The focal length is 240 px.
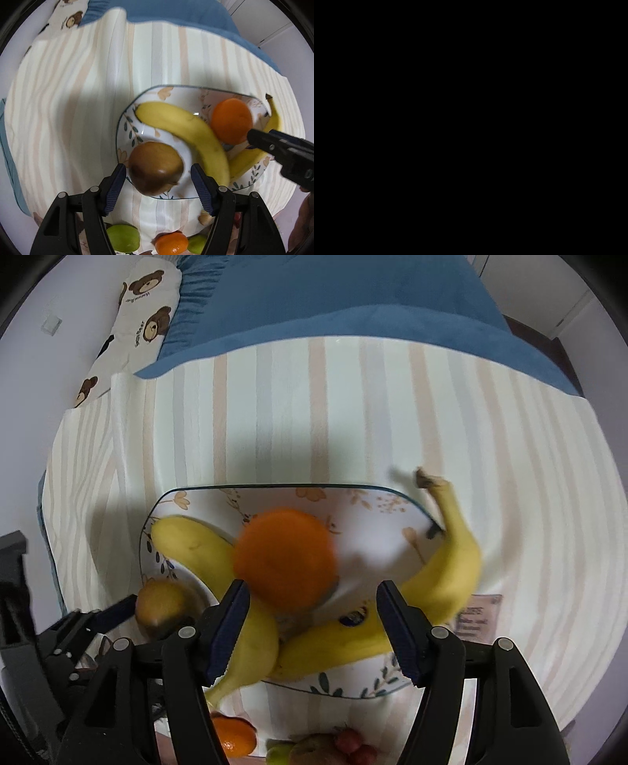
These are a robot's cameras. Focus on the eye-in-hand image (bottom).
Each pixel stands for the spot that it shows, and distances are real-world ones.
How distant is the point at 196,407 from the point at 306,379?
0.306 feet

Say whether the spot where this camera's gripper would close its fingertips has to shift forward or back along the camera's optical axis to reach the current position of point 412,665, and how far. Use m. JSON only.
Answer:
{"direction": "back", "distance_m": 0.066}

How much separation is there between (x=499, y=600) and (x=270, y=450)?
0.192 m

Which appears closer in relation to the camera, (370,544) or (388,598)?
(388,598)

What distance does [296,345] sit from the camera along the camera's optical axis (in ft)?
0.488

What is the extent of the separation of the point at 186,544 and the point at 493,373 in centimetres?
28.5

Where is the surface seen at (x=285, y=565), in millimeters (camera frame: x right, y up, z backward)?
(-14, -23, -125)

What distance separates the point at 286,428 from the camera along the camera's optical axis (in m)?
0.163

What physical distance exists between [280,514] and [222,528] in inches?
2.55

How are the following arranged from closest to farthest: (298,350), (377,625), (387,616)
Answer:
(387,616)
(377,625)
(298,350)

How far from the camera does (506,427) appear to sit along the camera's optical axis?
0.426 ft

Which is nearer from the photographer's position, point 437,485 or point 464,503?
point 437,485

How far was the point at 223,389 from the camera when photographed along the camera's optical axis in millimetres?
163

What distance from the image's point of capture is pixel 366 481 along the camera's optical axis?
0.153 meters

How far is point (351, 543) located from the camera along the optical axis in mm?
153

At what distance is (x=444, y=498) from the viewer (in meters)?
0.109

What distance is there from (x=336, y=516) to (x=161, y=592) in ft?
0.466

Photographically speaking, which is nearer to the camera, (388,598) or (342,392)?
(388,598)

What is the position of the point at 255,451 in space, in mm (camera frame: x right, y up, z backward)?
(-41, 50, -168)

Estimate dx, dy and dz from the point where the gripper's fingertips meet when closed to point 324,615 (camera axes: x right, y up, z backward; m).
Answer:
(0.007, -0.031, -0.035)

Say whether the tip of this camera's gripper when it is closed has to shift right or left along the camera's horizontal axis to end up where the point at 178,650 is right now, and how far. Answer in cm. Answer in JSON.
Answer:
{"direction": "left", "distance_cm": 4.4}

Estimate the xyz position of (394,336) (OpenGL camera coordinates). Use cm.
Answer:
(6.4, 14.5, -14.1)

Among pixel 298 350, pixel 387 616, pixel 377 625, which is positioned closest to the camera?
pixel 387 616

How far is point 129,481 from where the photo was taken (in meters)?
0.175

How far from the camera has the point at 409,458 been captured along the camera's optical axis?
146 mm

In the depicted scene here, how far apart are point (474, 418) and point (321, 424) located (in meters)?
0.114

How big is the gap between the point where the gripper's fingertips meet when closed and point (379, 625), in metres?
0.042
